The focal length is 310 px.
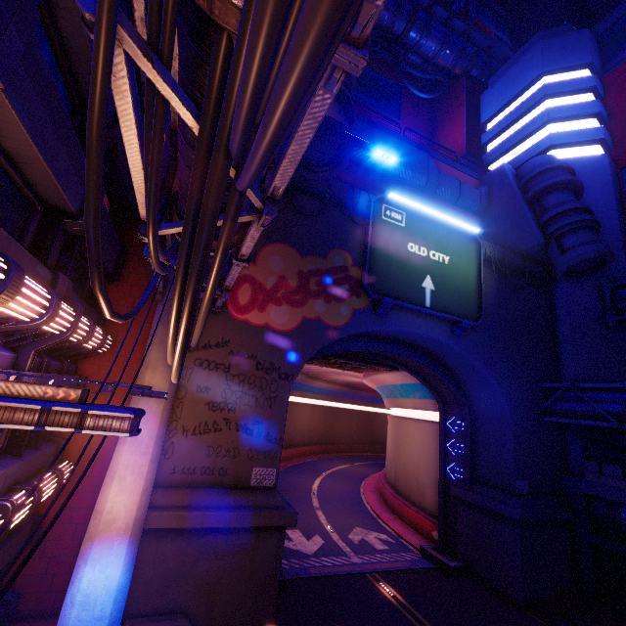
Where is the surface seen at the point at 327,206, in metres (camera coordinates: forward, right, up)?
(15.66, 0.71, 5.31)

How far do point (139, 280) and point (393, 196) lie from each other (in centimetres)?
1273

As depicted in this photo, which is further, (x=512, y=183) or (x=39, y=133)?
(x=512, y=183)

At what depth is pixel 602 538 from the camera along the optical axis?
1580cm

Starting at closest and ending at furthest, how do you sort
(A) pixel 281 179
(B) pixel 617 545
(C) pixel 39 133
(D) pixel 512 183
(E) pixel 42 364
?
(A) pixel 281 179
(C) pixel 39 133
(E) pixel 42 364
(B) pixel 617 545
(D) pixel 512 183

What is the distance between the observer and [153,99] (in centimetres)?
333

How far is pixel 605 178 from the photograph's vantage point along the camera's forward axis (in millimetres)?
22016

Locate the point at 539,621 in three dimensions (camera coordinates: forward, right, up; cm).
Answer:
(1387, 1003, -1367)

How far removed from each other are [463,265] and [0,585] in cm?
2298

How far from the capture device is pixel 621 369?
1858cm

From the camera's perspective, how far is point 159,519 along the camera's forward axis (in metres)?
9.81

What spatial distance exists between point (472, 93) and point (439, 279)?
28699 mm

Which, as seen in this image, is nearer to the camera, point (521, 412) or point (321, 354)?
point (321, 354)

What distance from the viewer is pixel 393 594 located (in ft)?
47.6

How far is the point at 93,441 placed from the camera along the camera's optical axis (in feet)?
38.6

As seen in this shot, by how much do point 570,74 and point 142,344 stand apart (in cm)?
3736

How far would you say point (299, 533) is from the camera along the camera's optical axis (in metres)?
19.8

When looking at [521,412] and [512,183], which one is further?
[512,183]

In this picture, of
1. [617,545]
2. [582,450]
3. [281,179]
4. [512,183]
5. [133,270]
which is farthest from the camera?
[512,183]

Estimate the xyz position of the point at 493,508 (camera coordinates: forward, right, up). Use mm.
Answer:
(16688, 9621, -10404)

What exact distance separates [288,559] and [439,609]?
7.36 metres

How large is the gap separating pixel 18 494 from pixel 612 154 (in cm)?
3671

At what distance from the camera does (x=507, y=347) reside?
61.1ft
